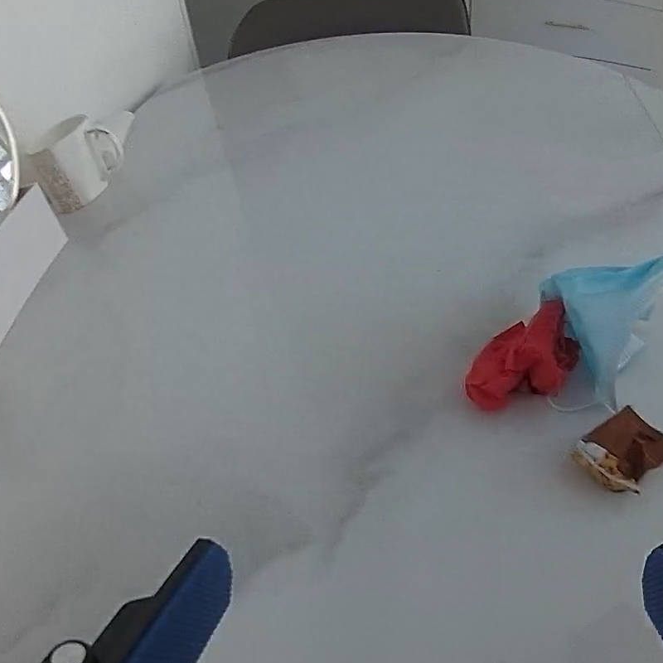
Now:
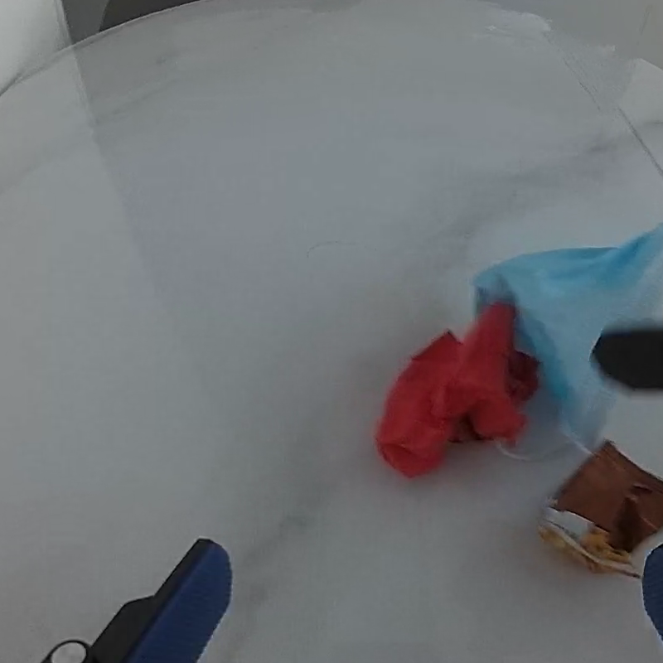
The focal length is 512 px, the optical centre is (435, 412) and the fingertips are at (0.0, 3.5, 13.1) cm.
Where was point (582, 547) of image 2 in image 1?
[598, 466]
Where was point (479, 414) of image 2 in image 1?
[535, 370]
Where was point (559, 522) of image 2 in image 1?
[584, 448]
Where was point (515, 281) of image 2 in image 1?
[562, 284]
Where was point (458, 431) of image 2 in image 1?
[521, 383]
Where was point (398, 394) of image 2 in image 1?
[480, 355]
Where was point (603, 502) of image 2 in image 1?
[617, 440]
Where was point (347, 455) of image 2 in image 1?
[441, 395]
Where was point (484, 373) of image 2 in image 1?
[540, 341]
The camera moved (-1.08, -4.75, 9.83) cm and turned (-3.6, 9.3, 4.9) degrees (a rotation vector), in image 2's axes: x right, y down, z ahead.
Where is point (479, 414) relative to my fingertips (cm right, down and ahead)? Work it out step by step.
In image 1: (535, 370)
Lens distortion: small
Corrected for the turn = (535, 370) rotated by (3.6, -9.3, -4.9) degrees = (446, 334)
Shift in y = 334 − 414 = -80 px
Pixels from centre = 334 − 412 = -78 px
Depth = (focal length × move down − pixels from centre × move ahead) ÷ shift = (512 × (-4.75) − (-78) × 9.83) ÷ (-80) = (-2432 − (-766.74)) ÷ (-80) = -1665.26 ÷ (-80) = 20.8 cm
Right of the camera = (x − centre x) × depth ÷ focal length = (479 − 435) × 20.8 ÷ 512 = 1.8 cm
Down from the camera = (y − centre y) × depth ÷ focal length = (414 − 412) × 20.8 ÷ 512 = 0.1 cm
Offset = (right, down, depth) − fingertips = (1.8, 0.1, 20.8) − (0.0, 3.5, 13.1) = (1.8, -3.4, 7.7) cm
Between the fingers? no
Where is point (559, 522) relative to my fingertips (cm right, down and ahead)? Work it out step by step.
In image 1: (584, 448)
Lens distortion: small
Corrected for the turn = (584, 448) rotated by (3.6, -9.3, -4.9) degrees = (498, 406)
Shift in y = 406 − 522 = -116 px
Pixels from centre = 406 − 412 = -6 px
Depth = (focal length × move down − pixels from centre × move ahead) ÷ shift = (512 × (-4.75) − (-6) × 9.83) ÷ (-116) = (-2432 − (-58.98)) ÷ (-116) = -2373.02 ÷ (-116) = 20.5 cm
Right of the camera ≈ 5.2 cm
Down from the camera ≈ 4.6 cm
Offset = (right, down, depth) − fingertips = (5.2, 4.6, 20.5) − (0.0, 3.5, 13.1) = (5.2, 1.1, 7.4) cm
Between the fingers? no
